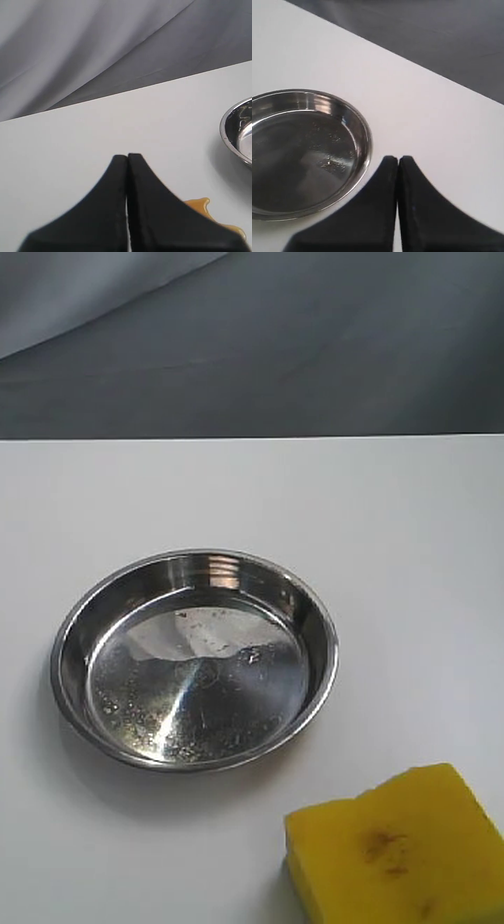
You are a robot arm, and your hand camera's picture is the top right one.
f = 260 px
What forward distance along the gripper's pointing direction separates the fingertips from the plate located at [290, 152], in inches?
Approximately 10.4 inches.
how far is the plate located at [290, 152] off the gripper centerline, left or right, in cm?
That's 16.3 centimetres to the left.
